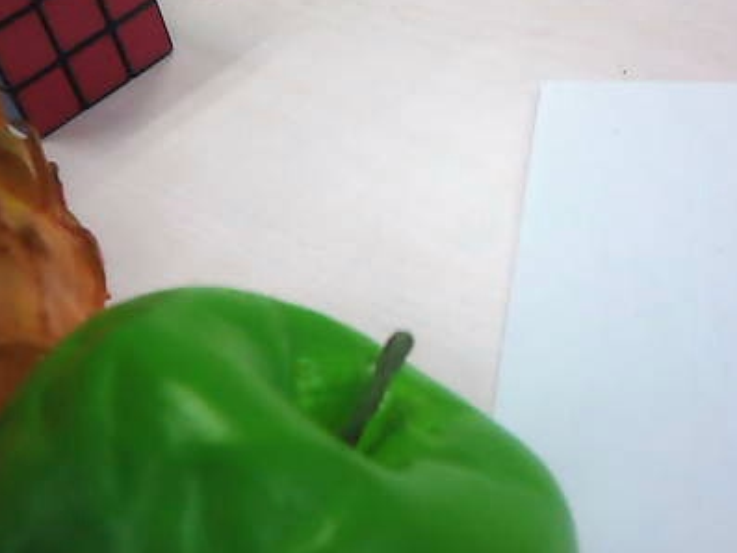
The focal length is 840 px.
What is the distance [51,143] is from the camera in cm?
26.0

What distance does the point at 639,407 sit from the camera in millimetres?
168

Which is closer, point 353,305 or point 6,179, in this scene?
point 6,179

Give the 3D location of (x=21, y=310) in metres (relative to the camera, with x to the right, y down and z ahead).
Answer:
(-0.049, 0.005, 0.117)

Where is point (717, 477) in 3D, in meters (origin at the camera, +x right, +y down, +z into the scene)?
(0.063, 0.036, 0.156)

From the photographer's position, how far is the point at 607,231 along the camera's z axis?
201mm

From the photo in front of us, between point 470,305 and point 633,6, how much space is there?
12.6 centimetres

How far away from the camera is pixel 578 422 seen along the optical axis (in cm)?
16.7

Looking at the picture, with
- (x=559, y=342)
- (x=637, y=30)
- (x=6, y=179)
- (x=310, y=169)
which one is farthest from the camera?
(x=637, y=30)

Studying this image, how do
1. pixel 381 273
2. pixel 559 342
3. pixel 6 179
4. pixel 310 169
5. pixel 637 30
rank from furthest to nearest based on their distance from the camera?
pixel 637 30 → pixel 310 169 → pixel 381 273 → pixel 559 342 → pixel 6 179

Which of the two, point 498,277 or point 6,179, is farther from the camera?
point 498,277

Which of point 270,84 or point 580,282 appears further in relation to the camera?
point 270,84

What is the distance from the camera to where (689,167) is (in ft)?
0.695

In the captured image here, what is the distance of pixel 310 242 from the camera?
0.213 metres

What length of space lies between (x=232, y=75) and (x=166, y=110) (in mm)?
25

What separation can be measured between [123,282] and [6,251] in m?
0.098

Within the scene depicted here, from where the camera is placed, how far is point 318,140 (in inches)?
9.49

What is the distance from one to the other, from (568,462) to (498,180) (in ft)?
0.271

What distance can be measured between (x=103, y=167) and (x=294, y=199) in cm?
6.4

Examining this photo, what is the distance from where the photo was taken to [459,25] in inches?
10.65

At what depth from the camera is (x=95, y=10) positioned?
25.7 centimetres

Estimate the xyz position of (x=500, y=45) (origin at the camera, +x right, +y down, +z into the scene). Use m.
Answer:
(0.040, -0.070, 0.260)

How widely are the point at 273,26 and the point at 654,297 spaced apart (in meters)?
0.164
